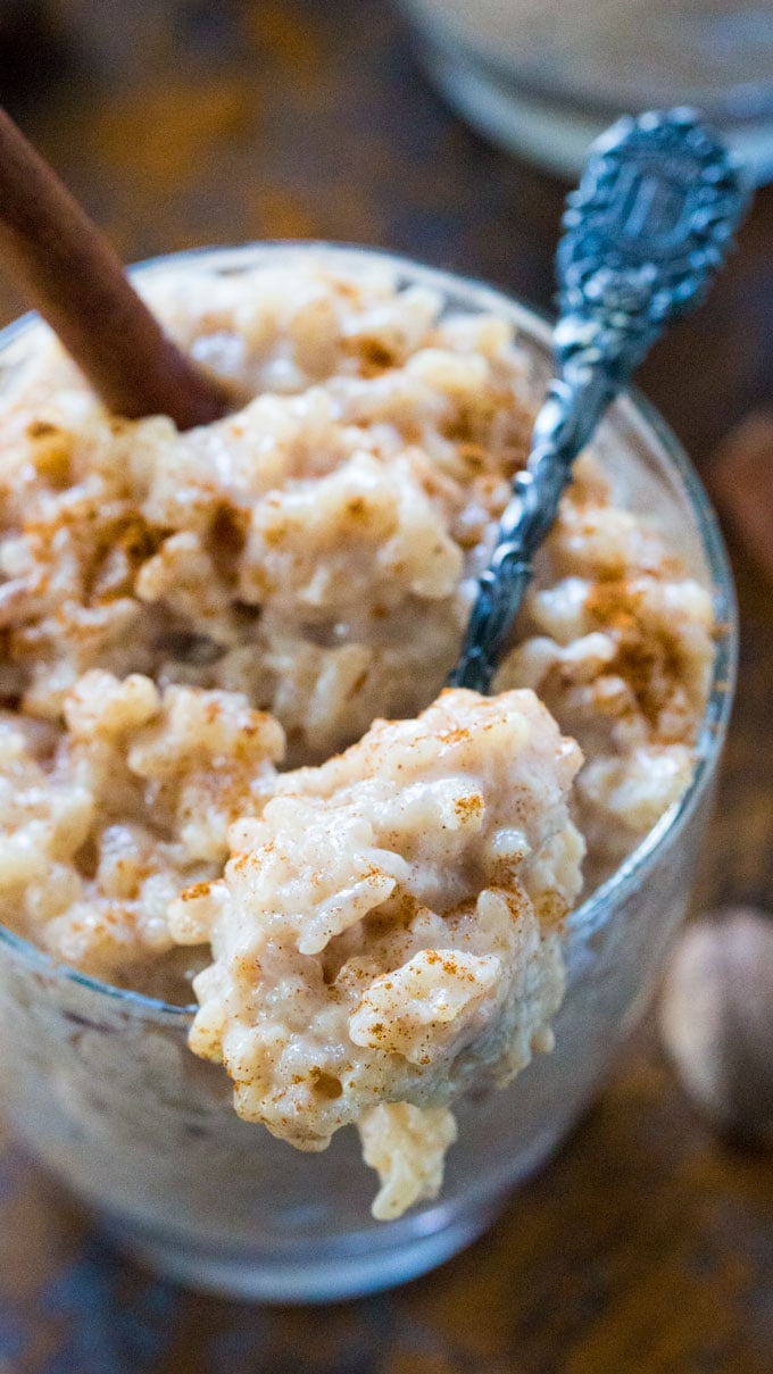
**Question:** Please tell me the depth of the ornate silver spoon at (605, 324) as seen from the camera. A rough figure will do.
**Answer:** 262 mm.

